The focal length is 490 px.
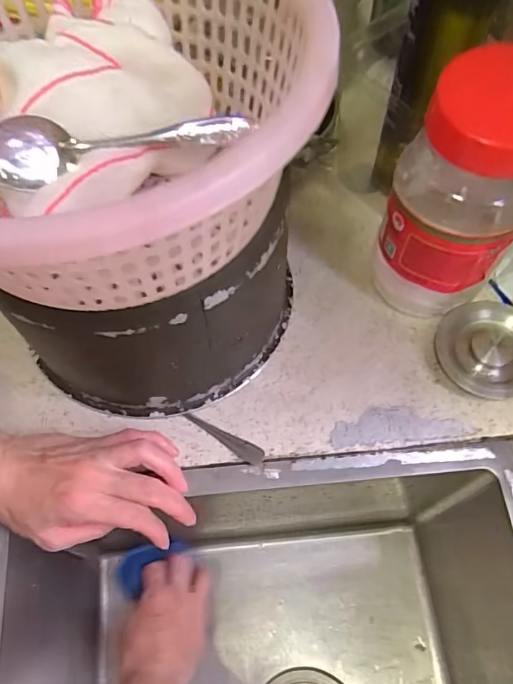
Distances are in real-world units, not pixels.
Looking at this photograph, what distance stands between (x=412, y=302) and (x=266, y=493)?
19.7 centimetres

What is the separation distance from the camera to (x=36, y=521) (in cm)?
30.4

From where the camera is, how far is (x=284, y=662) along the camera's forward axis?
0.446 meters

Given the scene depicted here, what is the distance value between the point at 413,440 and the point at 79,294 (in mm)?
267

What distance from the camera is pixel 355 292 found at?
1.407ft

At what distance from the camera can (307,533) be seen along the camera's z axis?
1.629ft

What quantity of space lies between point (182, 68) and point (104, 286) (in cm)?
13.8

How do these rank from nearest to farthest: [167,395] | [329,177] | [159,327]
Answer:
[159,327] < [167,395] < [329,177]

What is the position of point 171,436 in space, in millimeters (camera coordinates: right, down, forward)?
(-65, 74, 368)

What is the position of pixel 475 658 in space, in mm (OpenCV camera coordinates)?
(187, 269, 386)

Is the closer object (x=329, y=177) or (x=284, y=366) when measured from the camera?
(x=284, y=366)

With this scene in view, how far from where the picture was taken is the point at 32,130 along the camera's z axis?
22.5 cm

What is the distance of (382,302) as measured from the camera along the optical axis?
42.0 cm

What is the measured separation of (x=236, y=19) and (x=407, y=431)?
0.277 meters

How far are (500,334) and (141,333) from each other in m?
0.274

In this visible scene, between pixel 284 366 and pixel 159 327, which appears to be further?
pixel 284 366

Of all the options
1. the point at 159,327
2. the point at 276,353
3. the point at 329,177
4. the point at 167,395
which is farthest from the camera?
the point at 329,177

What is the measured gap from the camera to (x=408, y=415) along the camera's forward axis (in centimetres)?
37.5

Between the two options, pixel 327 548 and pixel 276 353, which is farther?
pixel 327 548

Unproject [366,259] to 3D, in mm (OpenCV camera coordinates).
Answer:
(94, -67, 438)

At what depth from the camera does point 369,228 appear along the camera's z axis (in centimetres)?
46.5

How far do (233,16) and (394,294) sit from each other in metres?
0.232

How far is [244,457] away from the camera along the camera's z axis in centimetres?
35.8
